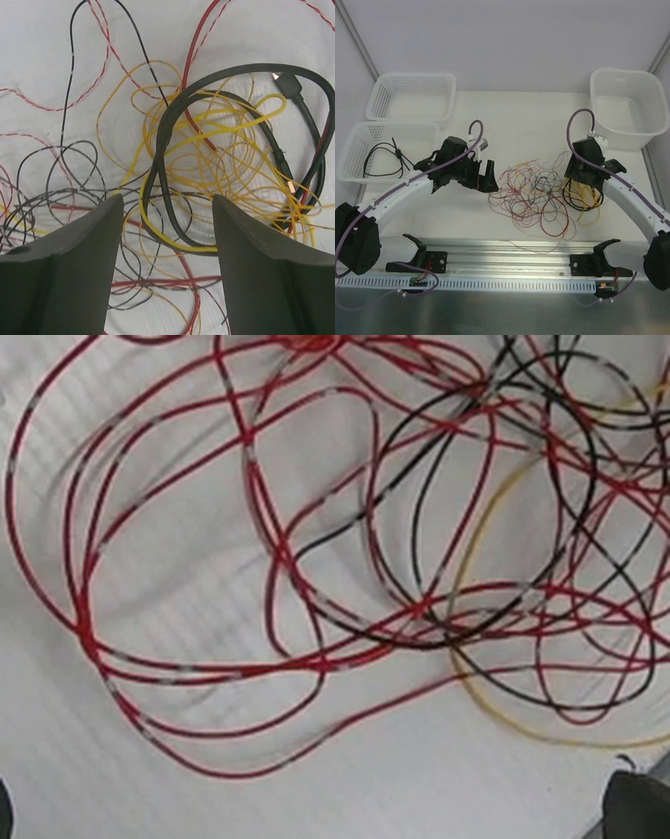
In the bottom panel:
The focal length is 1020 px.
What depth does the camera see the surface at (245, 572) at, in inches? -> 10.1 inches
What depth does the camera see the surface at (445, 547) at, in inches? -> 11.1 inches
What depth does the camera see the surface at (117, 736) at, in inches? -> 9.6 inches
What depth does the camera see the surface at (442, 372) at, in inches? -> 10.9 inches
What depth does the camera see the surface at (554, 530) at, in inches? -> 11.9 inches
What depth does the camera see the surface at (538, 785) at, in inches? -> 12.3 inches
